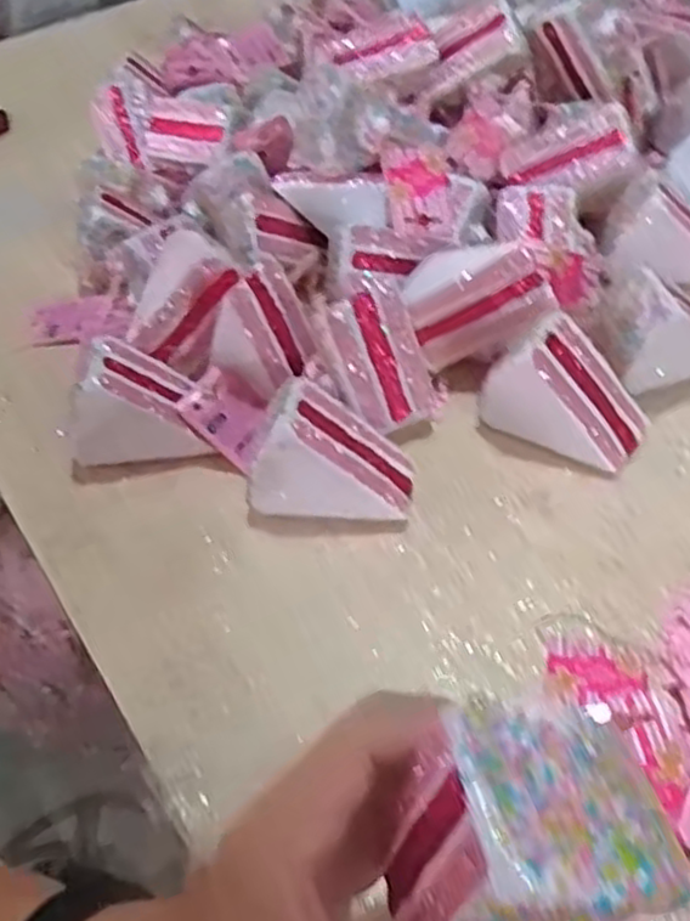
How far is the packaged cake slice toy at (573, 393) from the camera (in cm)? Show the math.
Endpoints: (507, 351), (618, 472)
Actual size ≈ 9.6 cm
Size in the image = √((618 − 507)² + (472 − 351)²) = 164 px
Focal length ≈ 860 px
Depth = focal length × actual size ÷ size in the image = 860 × 9.6 ÷ 164 = 50.3 cm
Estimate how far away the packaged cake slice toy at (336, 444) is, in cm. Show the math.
Endpoints: (248, 472), (413, 473)
Actual size ≈ 9.1 cm
Size in the image = √((413 − 248)² + (473 − 472)²) = 165 px
Depth = focal length × actual size ÷ size in the image = 860 × 9.1 ÷ 165 = 47.4 cm
